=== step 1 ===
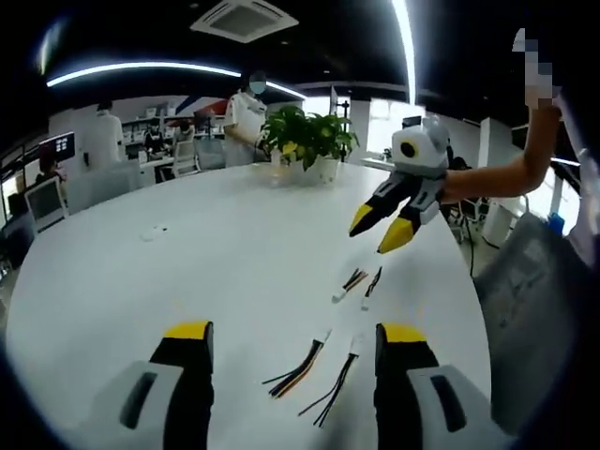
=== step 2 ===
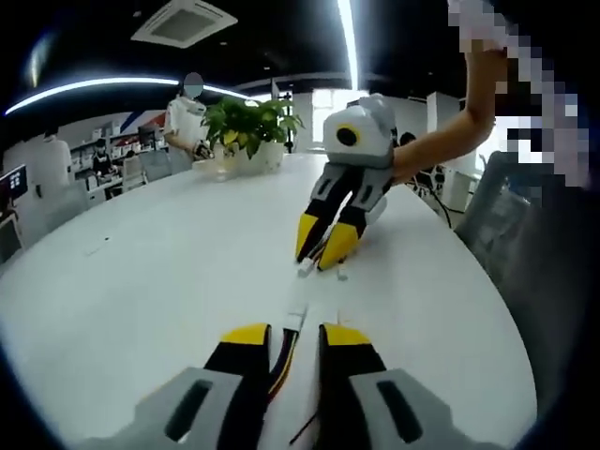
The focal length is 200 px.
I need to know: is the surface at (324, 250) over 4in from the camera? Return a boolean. true
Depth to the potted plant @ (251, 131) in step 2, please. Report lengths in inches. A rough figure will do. 23in
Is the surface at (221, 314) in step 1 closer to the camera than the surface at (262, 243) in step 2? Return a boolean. true
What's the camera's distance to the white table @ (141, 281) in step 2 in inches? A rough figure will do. 6in
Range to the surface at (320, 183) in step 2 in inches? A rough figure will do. 9in
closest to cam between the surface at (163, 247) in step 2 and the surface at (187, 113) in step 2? the surface at (163, 247) in step 2
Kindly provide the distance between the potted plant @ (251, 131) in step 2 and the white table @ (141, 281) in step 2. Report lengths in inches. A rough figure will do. 23in
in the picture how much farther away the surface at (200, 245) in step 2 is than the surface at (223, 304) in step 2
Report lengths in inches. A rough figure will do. 4in
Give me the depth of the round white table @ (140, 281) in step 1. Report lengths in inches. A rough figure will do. 8in
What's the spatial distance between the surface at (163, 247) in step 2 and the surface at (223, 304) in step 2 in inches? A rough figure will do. 6in
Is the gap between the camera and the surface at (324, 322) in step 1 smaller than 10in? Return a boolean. true
